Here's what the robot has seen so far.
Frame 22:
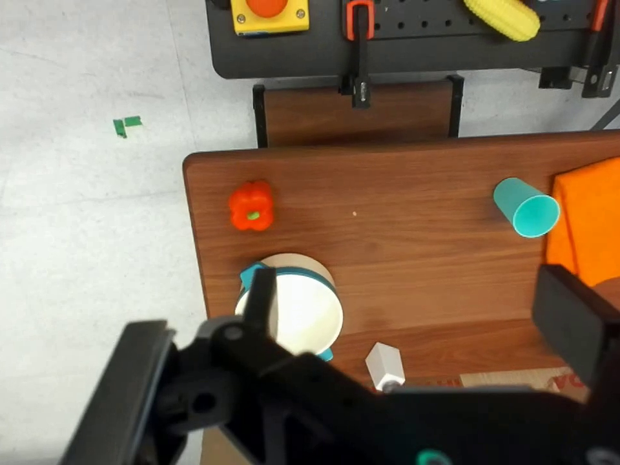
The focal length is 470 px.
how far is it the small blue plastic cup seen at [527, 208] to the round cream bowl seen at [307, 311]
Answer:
27.8 centimetres.
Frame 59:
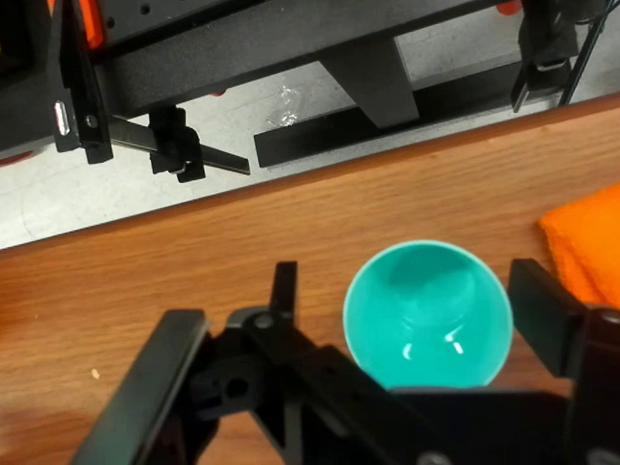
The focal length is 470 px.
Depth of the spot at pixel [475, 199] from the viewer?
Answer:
22.1 centimetres.
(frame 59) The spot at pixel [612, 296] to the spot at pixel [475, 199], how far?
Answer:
7.0 centimetres.
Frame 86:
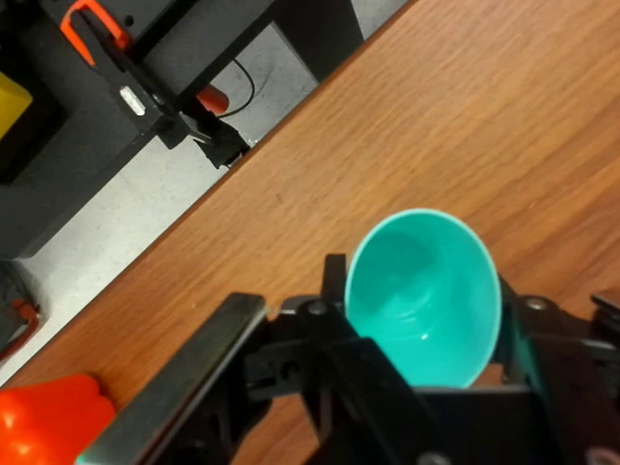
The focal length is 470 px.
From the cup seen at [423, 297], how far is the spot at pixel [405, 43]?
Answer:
12.7 centimetres.
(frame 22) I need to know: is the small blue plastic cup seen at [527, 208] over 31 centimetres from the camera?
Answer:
Yes.
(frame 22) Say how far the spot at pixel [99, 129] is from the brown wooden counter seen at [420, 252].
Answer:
100.4 centimetres.
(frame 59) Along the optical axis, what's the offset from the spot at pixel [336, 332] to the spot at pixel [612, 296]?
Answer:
-4.9 centimetres.
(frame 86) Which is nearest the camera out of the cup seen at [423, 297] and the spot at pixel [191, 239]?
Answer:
The cup seen at [423, 297].
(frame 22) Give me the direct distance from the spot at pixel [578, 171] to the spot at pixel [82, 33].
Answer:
112.1 centimetres.
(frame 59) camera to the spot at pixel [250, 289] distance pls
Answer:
25.1 centimetres.
